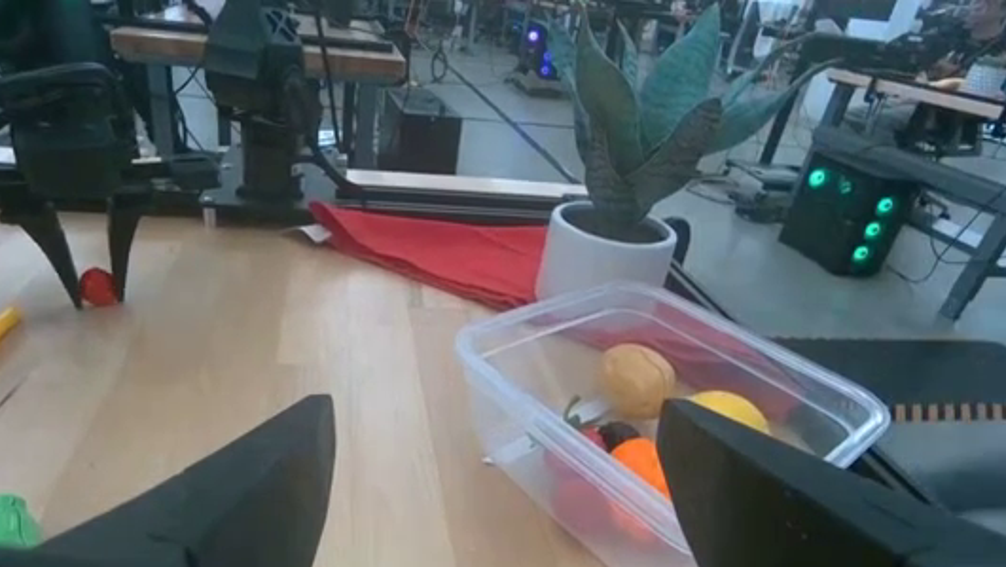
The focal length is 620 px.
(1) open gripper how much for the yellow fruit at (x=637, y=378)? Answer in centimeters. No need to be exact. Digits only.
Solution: 4
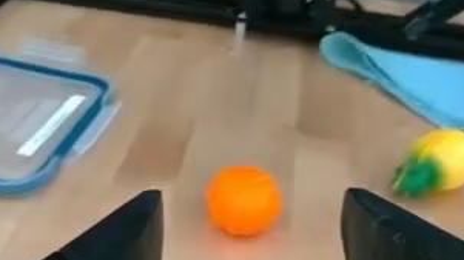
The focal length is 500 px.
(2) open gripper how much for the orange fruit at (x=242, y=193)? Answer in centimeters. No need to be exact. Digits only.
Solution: 5
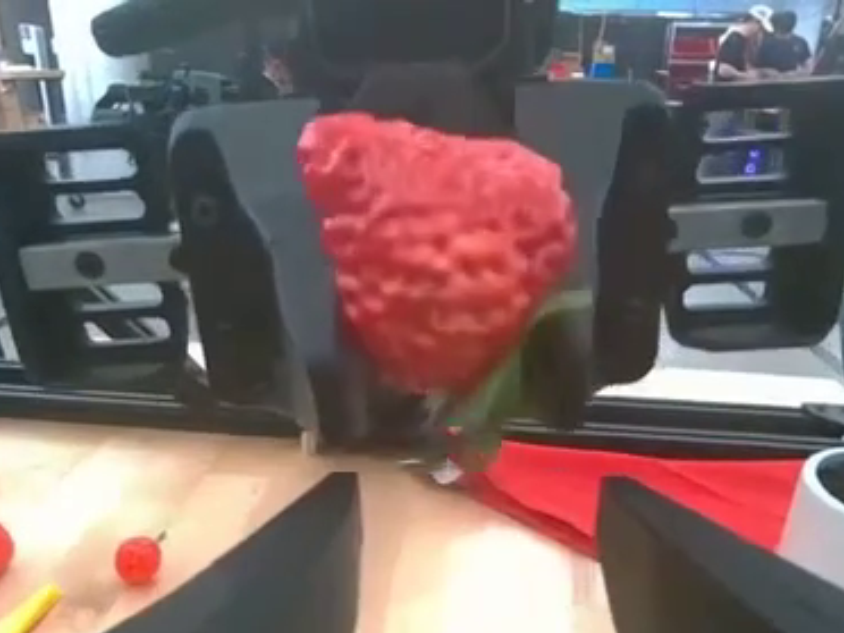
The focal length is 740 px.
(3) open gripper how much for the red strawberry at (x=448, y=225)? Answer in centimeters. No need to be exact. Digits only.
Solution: 3
